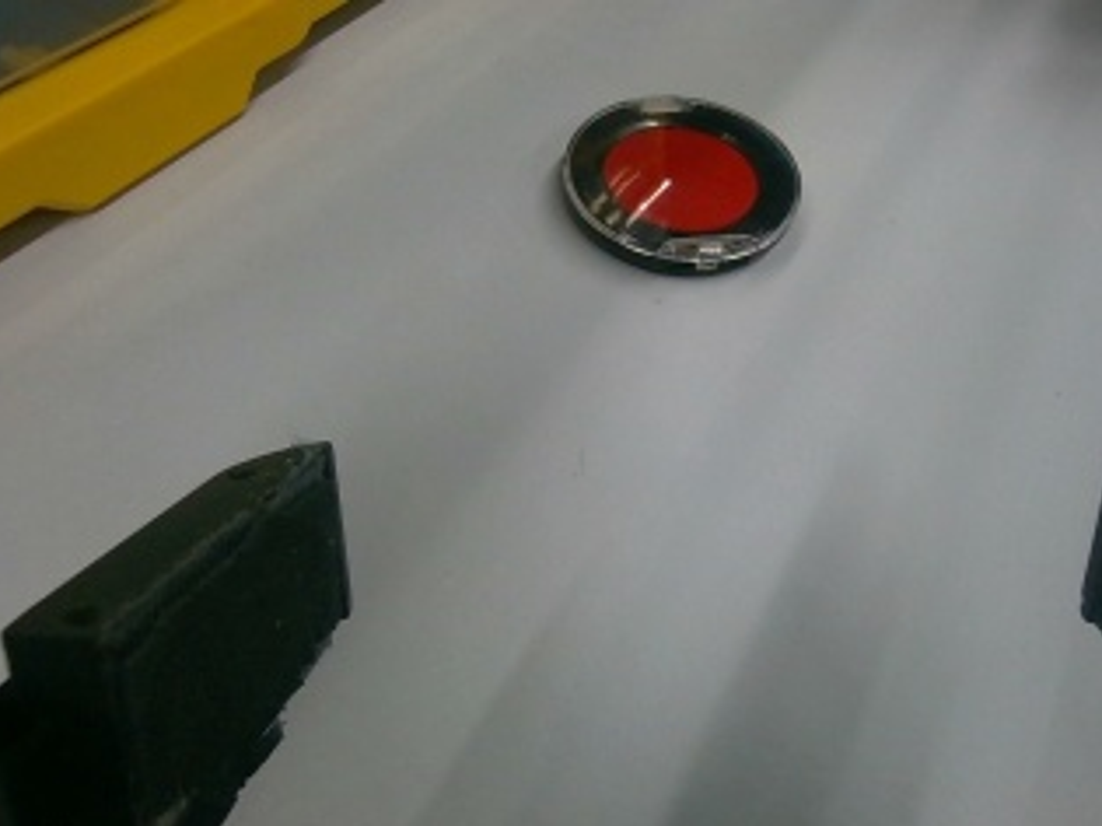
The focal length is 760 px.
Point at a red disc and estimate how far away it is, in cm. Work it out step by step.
Pixel: (680, 176)
Opposite edges: (606, 180), (757, 180)
Apparent size = 757 − 606 = 151 px
Actual size ≈ 4.0 cm
Depth = focal length × actual size / apparent size = 760 × 4.0 / 151 = 20.1 cm
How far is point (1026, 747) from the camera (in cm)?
13.7
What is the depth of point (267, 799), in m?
0.122
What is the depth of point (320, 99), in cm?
21.7
